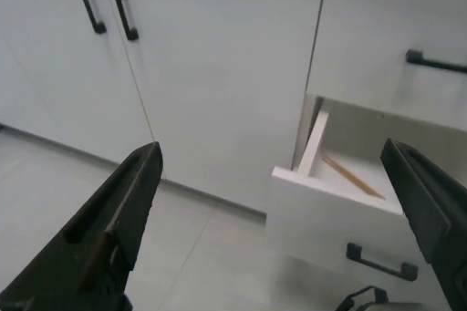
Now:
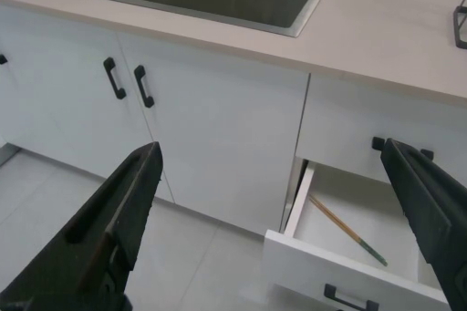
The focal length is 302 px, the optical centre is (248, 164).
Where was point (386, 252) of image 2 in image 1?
hidden
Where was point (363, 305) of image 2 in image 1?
[397, 268]
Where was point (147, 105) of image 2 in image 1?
[130, 38]
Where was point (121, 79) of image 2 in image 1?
[100, 9]
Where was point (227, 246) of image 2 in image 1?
[226, 228]
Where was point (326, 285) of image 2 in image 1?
[350, 245]
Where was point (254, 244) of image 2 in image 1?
[257, 226]
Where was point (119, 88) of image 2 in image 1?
[97, 20]
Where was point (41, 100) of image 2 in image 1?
[15, 53]
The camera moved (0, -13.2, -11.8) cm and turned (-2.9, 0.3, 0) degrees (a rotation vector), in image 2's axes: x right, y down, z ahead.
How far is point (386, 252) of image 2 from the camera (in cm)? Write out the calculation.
Same point in image 1: hidden, so can't triangulate
Estimated depth ≈ 68.4 cm
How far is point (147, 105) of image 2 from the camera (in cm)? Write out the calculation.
Same point in image 1: (130, 38)
Lens distortion: small
Without the rotation = (130, 38) rotated by (2.9, -0.3, 0) degrees = (125, 19)
Shift in y = 19 - 105 = -86 px
Pixels from centre = 19 - 164 = -145 px
Depth = (focal length × move down - pixels from centre × move ahead) / shift = (302 × (-13.2) - (-145) × (-11.8)) / (-86) = (-3986.4 - 1711) / (-86) = -5697.4 / (-86) = 66.2 cm
